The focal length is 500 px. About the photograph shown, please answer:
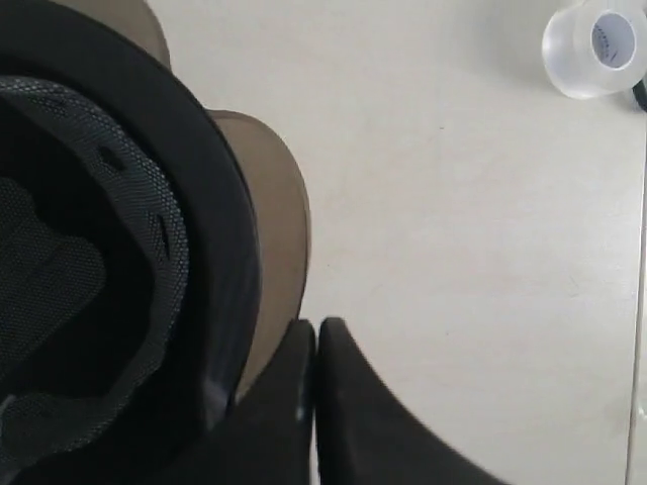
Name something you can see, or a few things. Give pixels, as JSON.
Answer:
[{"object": "tinted visor", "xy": [278, 232]}]

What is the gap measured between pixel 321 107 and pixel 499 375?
0.726 ft

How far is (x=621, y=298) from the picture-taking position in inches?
15.00

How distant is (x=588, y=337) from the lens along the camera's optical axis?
1.223 ft

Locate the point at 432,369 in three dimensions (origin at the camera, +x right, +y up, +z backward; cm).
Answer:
(7.4, -9.7, -33.5)

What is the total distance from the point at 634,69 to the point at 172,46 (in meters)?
0.304

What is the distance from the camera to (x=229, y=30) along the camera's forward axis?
0.968 feet

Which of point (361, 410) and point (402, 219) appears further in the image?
point (402, 219)

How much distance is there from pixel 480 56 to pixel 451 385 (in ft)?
0.740

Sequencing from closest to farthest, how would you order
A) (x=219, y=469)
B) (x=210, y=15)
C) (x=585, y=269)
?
(x=219, y=469)
(x=210, y=15)
(x=585, y=269)

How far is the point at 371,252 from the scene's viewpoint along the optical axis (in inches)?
12.65

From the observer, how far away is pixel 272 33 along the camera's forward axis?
302 mm

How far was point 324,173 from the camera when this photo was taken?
1.022 ft

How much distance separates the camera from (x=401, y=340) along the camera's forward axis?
12.93 inches

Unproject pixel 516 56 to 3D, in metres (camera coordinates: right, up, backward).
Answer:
(0.136, 0.118, -0.351)

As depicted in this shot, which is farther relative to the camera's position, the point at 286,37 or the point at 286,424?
the point at 286,37

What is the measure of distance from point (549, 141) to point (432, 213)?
4.20 inches

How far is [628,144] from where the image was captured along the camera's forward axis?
381mm
